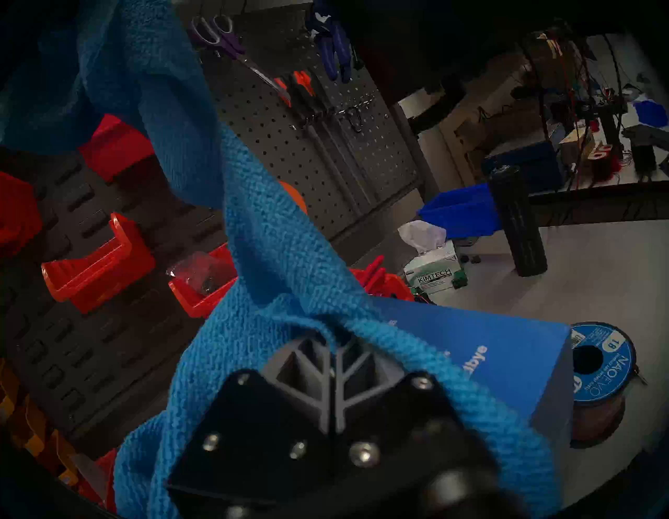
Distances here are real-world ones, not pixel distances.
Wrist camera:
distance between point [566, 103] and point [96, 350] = 147cm
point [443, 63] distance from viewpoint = 35cm
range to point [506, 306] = 41cm
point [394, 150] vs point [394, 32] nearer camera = point [394, 32]
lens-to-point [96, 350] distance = 33cm
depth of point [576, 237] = 44cm
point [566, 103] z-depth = 71cm
